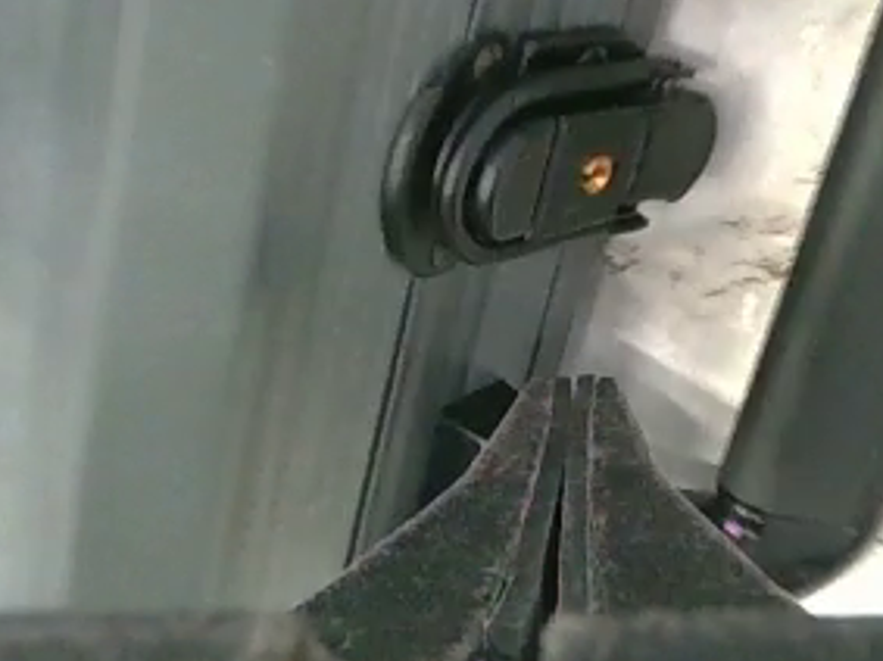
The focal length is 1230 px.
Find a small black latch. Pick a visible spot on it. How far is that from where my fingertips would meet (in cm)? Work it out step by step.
Where the fingertips would meet: pixel (575, 409), depth ≈ 14.9 cm
Small black latch: pixel (538, 144), depth ≈ 15.5 cm
Ahead = object depth − fingertip depth = 15.5 − 14.9 = 0.6 cm
Right of the fingertips ≈ -0.5 cm
Down from the fingertips ≈ -3.2 cm
Total distance = √(ahead² + right² + down²) = √(0.6² + (-0.5)² + (-3.2)²) = 3.3 cm
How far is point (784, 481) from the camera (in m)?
0.185
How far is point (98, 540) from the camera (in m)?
0.150
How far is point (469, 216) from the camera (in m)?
0.155
